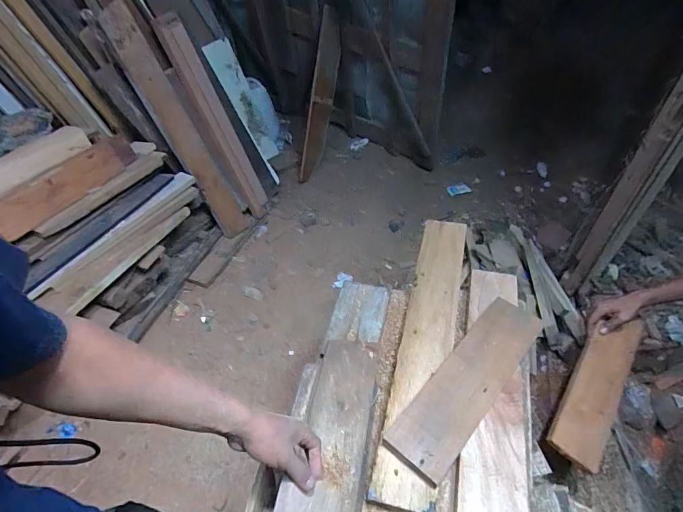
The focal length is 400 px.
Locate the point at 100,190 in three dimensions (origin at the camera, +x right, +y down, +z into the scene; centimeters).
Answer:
(-91.0, -24.9, 150.3)

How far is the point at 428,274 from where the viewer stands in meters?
0.956

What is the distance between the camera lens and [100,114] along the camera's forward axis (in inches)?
66.80

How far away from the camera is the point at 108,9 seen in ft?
4.774

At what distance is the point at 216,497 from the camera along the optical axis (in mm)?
1210

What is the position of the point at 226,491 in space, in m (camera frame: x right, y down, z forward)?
(-0.347, 0.714, 1.205)

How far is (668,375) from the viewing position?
1416 millimetres

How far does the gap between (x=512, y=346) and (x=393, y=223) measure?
48.53 inches

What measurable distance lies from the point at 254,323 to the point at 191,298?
319 mm

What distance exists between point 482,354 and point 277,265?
121.6 centimetres

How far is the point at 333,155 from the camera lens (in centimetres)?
234.9

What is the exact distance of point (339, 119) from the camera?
97.53 inches

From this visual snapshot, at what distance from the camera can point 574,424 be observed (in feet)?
2.960

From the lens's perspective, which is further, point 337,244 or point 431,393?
point 337,244

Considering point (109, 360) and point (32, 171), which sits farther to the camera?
point (32, 171)

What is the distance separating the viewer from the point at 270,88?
2474 mm

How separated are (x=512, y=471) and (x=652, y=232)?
1.767 m

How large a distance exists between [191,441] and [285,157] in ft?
5.186

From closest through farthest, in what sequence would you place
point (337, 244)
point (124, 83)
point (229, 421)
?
point (229, 421), point (124, 83), point (337, 244)

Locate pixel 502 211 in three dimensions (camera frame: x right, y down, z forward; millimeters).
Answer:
(835, -233, 2061)

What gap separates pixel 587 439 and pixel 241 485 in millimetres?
957

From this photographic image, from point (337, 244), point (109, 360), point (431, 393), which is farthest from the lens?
point (337, 244)

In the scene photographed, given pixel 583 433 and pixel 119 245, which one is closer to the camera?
pixel 583 433
